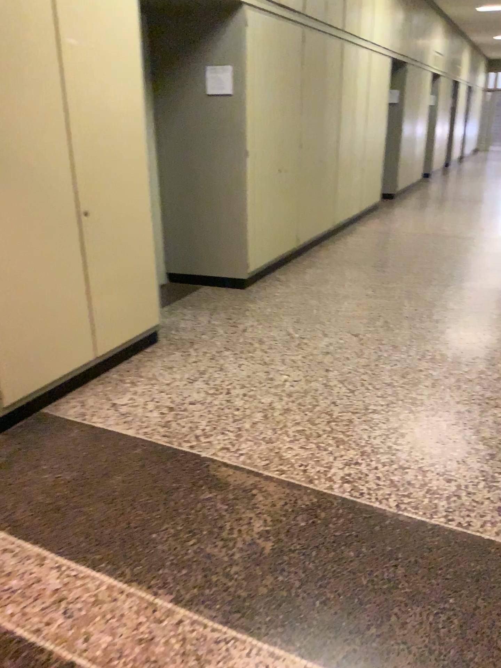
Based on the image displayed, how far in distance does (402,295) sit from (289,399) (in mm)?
2109

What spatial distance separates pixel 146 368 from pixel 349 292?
2.13m

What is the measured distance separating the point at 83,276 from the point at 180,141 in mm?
2086

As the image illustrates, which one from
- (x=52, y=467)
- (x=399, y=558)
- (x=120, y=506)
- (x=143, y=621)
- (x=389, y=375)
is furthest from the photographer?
(x=389, y=375)

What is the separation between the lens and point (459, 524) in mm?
2072

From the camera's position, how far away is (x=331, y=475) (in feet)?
7.79

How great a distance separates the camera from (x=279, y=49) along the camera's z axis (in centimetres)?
452

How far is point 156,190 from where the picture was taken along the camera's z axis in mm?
4629

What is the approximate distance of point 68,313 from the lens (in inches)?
116

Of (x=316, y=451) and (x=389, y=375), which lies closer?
(x=316, y=451)

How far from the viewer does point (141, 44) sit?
3.11 metres

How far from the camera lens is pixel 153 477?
7.71 feet

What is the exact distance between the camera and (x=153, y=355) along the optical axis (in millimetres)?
3557

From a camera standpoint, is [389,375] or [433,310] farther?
[433,310]

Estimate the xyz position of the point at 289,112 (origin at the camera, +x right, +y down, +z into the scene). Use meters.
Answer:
(0.35, -1.87, 4.86)

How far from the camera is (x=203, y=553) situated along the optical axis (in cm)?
194

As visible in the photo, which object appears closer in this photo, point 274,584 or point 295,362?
point 274,584

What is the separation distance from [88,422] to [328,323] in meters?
1.98

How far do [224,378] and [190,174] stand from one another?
7.09ft

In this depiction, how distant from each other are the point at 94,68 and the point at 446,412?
2.52m

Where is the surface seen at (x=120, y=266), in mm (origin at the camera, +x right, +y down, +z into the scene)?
(-759, -355, 3268)

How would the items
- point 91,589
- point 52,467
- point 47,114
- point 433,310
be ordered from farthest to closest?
1. point 433,310
2. point 47,114
3. point 52,467
4. point 91,589

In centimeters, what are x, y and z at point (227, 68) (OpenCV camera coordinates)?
(-18, -203, 437)
